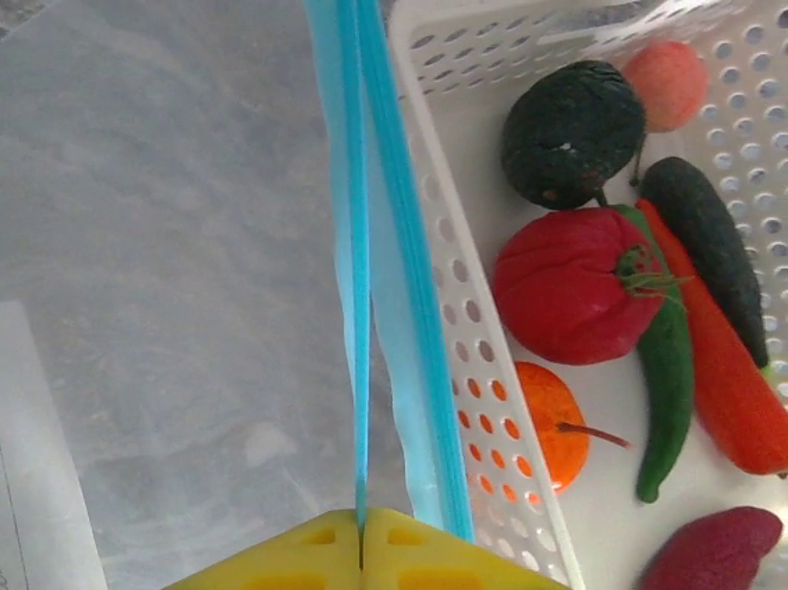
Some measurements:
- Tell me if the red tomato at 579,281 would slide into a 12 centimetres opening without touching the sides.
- yes
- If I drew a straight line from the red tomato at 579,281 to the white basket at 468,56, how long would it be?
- 10.0 centimetres
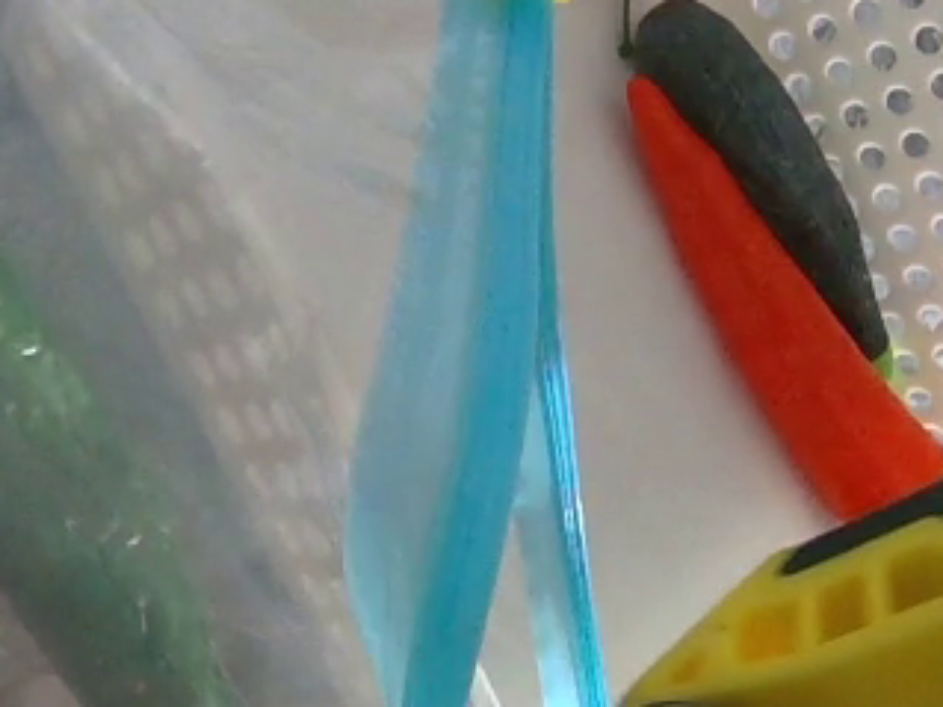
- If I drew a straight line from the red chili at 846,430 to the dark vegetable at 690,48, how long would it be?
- 13.3 centimetres
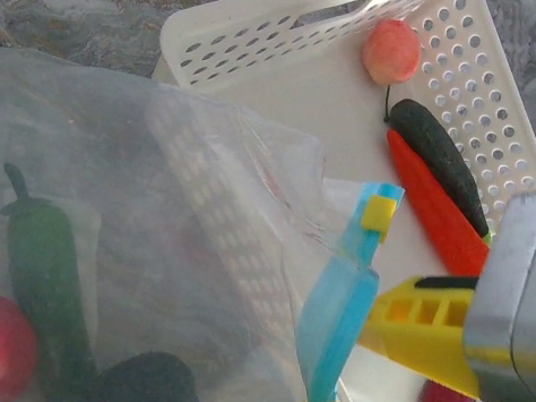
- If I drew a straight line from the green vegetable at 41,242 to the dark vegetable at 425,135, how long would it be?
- 28.0 centimetres
